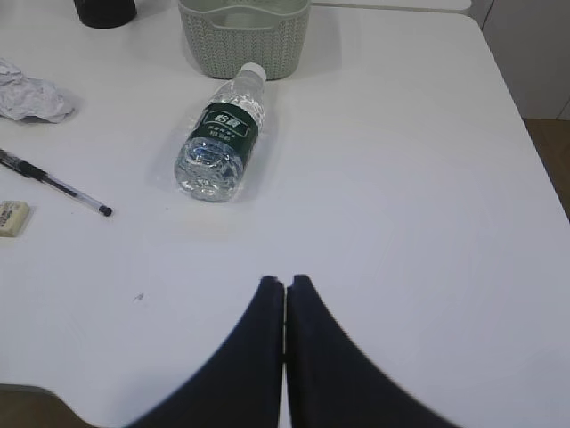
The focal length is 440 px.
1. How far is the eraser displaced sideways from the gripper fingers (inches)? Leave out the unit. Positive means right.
-9.2
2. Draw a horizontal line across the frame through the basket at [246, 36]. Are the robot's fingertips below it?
yes
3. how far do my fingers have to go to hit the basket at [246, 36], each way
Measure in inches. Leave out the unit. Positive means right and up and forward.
-1.3, +1.3, +16.6
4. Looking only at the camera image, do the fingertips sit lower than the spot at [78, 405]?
no
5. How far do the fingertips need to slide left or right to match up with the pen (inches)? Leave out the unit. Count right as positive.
-8.5
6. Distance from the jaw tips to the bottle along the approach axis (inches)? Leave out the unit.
11.3
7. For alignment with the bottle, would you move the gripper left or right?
left
